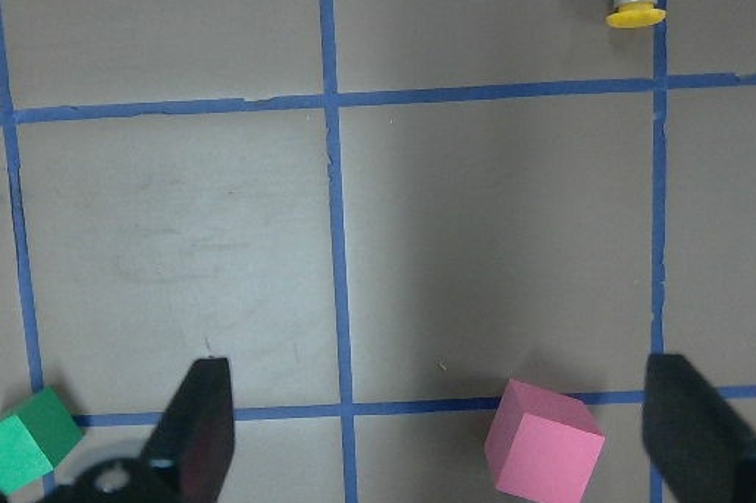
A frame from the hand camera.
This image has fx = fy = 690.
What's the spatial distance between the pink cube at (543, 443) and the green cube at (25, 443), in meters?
0.366 meters
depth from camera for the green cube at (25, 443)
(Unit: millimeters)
490 millimeters
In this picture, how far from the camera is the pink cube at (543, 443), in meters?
0.467 meters
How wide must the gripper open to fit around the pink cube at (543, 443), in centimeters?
7.7 centimeters
